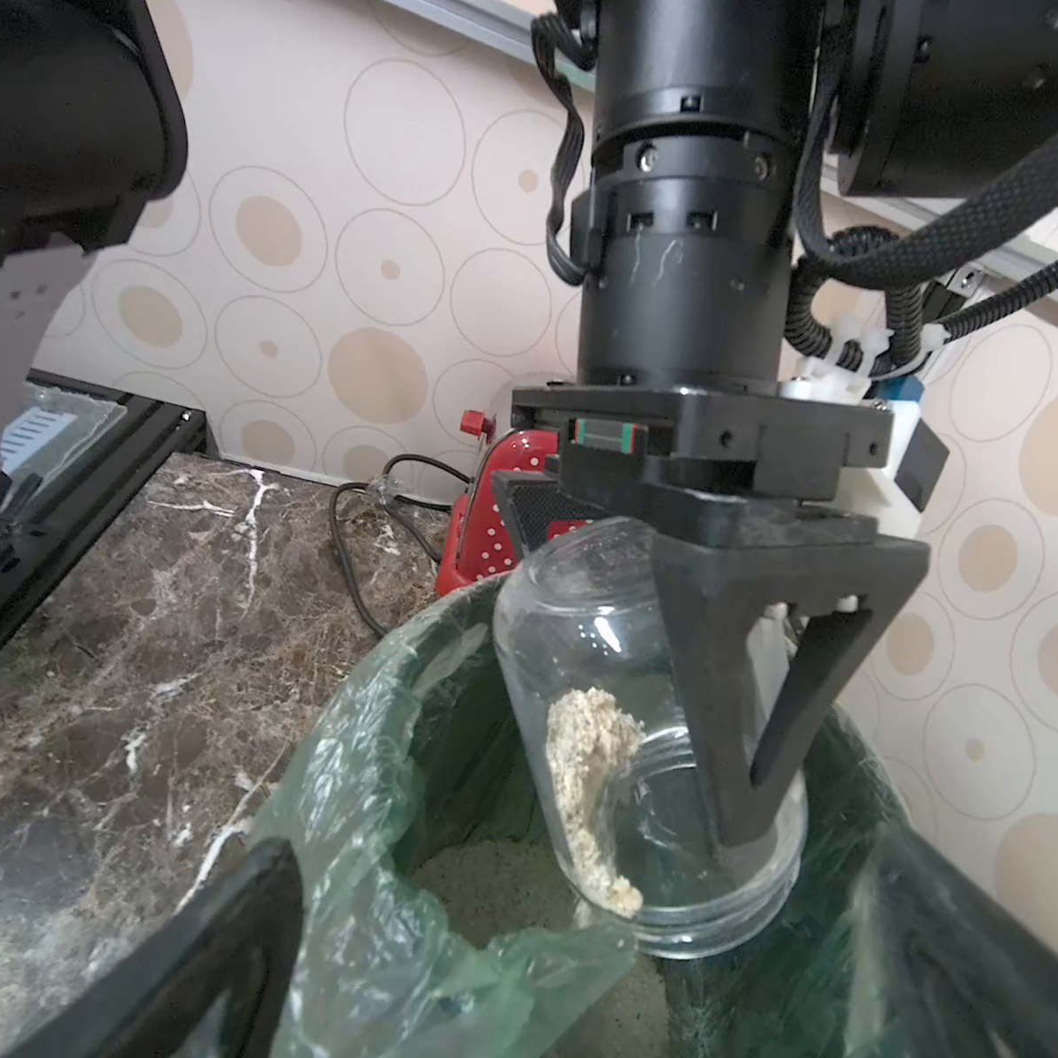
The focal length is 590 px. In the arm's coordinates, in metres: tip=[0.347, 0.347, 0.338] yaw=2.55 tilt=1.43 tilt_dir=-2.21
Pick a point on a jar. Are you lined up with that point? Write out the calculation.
Jar: at (696, 890)
Going straight down, the gripper lands: below the image
Gap right in the image ≈ 0.054 m
Gap up in the image ≈ 0.031 m
Image right, in the arm's axes = (cos(yaw), sin(yaw)) = (cos(2.55), sin(2.55)) = (-0.830, 0.558)
Image up, in the arm's axes = (-sin(yaw), cos(yaw)) = (-0.558, -0.830)
Move = gap right * image right + gap up * image up = 0.054 * (-0.830, 0.558) + 0.031 * (-0.558, -0.830) = (-0.062, 0.004) m
Goal = tip + move = (0.347, 0.347) + (-0.062, 0.004) = (0.285, 0.351) m
Length of the move = sqrt((-0.062)^2 + 0.004^2) = 0.062 m
Lined up (within 0.02 m)? 0.062 >= 0.02, so no
